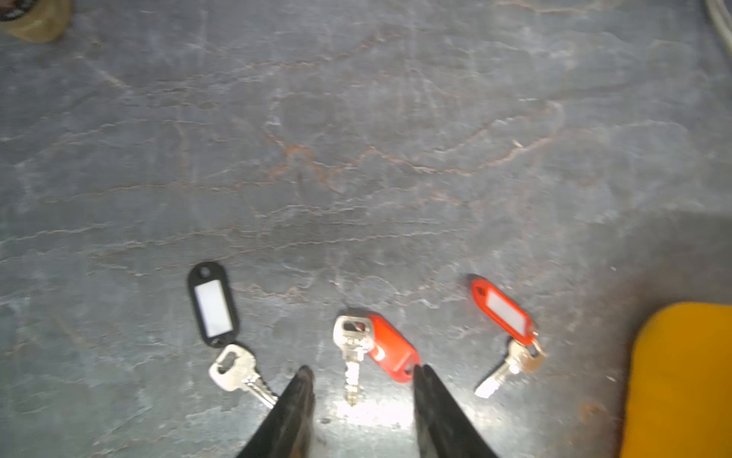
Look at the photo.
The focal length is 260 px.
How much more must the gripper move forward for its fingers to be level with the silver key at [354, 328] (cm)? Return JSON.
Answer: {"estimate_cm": 5.4}
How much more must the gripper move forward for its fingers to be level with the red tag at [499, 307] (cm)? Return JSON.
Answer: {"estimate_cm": 6.2}
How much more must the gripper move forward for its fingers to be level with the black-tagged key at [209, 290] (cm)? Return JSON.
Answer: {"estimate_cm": 6.0}
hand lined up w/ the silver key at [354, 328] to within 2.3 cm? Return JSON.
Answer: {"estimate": false}
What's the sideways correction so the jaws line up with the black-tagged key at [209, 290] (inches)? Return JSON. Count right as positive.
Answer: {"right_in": -3.6}
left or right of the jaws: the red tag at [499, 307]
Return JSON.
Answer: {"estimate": "right"}
